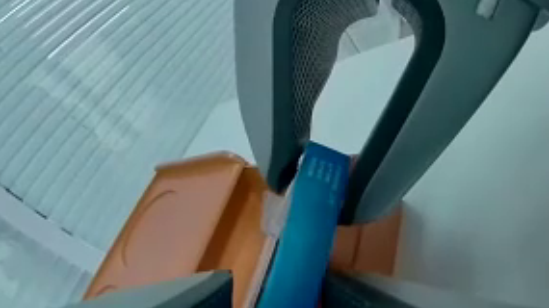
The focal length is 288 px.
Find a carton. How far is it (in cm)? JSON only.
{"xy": [286, 272], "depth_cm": 7.4}
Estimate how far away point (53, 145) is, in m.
0.374
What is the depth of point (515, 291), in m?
0.119
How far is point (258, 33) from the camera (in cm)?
12.8
